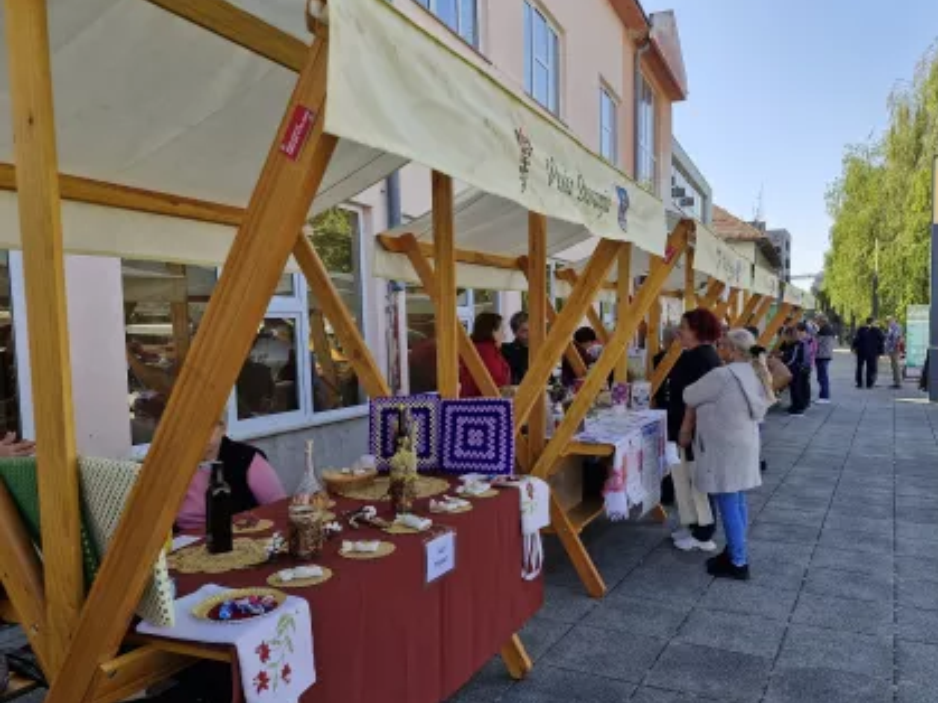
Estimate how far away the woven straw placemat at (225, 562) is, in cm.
242.2
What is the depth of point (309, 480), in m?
2.65
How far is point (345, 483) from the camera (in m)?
3.40
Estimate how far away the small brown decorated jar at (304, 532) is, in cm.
241.6
